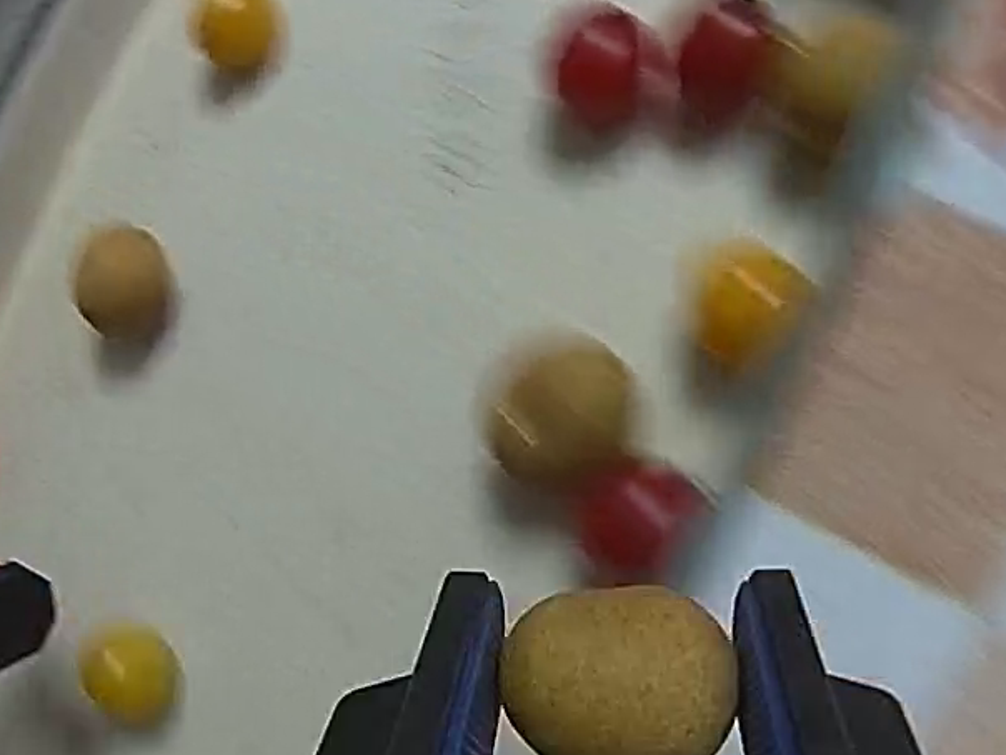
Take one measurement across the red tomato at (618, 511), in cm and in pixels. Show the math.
Actual span ≈ 1.8 cm
Edges: (584, 490), (676, 548)
Span in the image = √((676 - 584)² + (548 - 490)²) = 109 px
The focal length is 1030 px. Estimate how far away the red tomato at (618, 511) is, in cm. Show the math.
Depth = focal length × actual span / span in the image = 1030 × 1.8 / 109 = 17.0 cm
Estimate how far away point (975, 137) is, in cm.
18.6
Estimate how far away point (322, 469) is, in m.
0.21
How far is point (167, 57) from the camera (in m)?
0.25
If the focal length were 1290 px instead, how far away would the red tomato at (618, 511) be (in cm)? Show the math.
Depth = focal length × actual span / span in the image = 1290 × 1.8 / 109 = 21.3 cm
